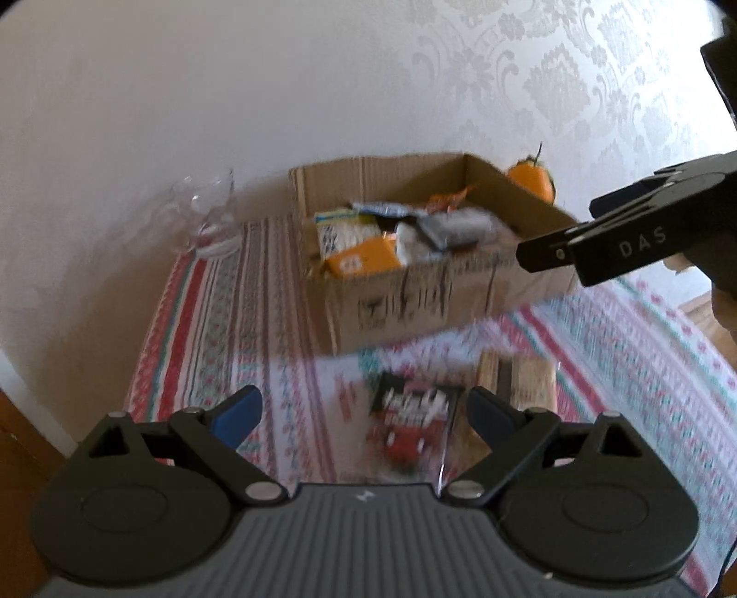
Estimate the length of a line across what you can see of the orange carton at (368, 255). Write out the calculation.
Actual size ≈ 5.6 cm
Endpoints: (325, 266), (394, 250)
Apparent size = sqrt((394 - 325)^2 + (266 - 250)^2) = 71 px
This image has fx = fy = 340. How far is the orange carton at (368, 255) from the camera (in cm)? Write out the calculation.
Distance from the camera = focal length * actual size / apparent size = 340 * 5.6 / 71 = 26.8 cm
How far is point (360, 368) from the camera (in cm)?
25.2
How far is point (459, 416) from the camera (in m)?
0.201
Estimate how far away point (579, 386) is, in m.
0.221
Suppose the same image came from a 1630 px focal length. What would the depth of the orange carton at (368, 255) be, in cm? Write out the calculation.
Distance from the camera = focal length * actual size / apparent size = 1630 * 5.6 / 71 = 128.6 cm
